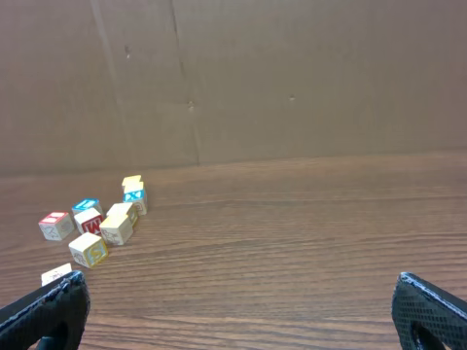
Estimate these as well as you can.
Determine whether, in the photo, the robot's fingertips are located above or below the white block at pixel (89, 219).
below
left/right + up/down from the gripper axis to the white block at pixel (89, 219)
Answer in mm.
left 213 millimeters; down 172 millimeters
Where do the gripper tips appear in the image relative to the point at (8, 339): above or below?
above
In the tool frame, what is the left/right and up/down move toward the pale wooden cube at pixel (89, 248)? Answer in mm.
left 186 millimeters; down 174 millimeters
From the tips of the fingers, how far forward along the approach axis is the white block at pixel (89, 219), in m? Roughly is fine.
0.30 meters
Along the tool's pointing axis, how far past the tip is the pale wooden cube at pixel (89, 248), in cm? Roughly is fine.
24 centimeters
